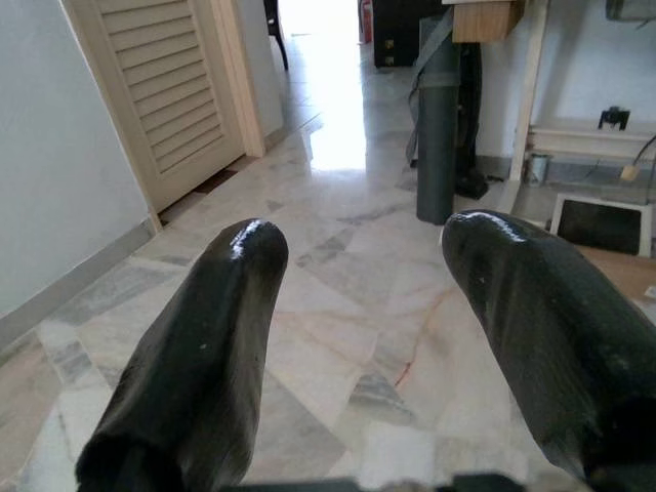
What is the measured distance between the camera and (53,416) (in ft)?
3.096

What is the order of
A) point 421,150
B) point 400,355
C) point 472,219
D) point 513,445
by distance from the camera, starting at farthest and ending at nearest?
point 421,150 > point 400,355 > point 513,445 > point 472,219

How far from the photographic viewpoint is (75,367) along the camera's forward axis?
41.52 inches

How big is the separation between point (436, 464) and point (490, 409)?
0.165m

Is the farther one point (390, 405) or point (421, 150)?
point (421, 150)

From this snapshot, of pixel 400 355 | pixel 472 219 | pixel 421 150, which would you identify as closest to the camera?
pixel 472 219

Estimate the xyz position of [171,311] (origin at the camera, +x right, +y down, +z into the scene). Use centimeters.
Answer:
(-2.5, 1.1, 6.6)

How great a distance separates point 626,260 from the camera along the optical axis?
1008 mm

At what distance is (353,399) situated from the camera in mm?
898

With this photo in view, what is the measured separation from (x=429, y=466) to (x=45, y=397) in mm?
897

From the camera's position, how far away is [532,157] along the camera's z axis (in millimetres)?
1414

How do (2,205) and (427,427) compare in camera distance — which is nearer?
(427,427)

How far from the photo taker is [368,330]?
1.044m

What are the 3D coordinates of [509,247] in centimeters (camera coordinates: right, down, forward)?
(3.3, 0.1, 7.6)

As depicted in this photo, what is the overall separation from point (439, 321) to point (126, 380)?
40.91 inches

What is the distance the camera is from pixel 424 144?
4.104ft

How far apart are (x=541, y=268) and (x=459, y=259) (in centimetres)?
3.0

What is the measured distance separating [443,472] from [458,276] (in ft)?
2.651

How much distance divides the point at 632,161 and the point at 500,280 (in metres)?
1.459

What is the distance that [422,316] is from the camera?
3.479 ft

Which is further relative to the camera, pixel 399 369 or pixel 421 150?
pixel 421 150

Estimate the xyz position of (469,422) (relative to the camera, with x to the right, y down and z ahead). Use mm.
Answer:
(282, 366, 831)

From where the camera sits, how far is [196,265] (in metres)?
0.076
